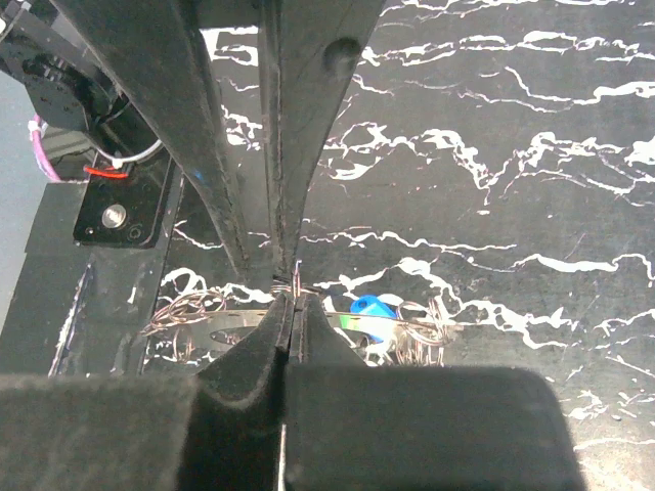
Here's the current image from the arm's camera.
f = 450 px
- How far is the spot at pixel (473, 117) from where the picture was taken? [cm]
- 34.6cm
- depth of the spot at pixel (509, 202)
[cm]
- 31.6cm
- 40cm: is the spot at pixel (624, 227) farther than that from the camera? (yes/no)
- no
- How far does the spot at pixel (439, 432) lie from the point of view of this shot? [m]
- 0.031m
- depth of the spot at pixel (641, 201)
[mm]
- 304mm
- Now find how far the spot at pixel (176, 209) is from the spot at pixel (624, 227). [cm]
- 32.5cm
